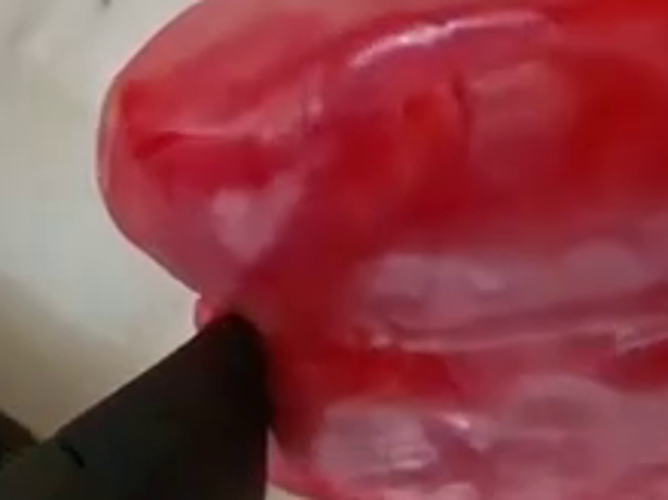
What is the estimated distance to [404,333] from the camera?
0.293 ft

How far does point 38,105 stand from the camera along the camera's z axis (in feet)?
0.53

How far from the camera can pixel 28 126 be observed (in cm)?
16.3

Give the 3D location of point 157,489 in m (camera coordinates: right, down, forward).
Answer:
(-0.013, 0.018, 0.076)

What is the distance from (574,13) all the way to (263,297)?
3.8 cm

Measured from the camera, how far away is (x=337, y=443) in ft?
0.32

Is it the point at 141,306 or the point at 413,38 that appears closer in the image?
the point at 413,38

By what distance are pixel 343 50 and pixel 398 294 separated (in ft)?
0.07

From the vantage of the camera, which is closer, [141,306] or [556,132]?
[556,132]

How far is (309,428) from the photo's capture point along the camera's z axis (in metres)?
0.10

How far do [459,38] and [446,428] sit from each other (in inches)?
1.43

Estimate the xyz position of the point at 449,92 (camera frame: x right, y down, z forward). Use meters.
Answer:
(0.009, -0.013, 0.079)

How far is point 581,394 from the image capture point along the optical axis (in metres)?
0.09

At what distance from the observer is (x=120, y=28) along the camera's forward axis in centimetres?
15.3

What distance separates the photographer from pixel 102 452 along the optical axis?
0.07 m

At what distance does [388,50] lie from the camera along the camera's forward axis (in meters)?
0.08

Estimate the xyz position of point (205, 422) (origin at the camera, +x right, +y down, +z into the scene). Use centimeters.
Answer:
(-1.1, 1.5, 8.6)

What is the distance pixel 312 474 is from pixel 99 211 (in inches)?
3.29

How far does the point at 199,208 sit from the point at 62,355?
10.3 cm
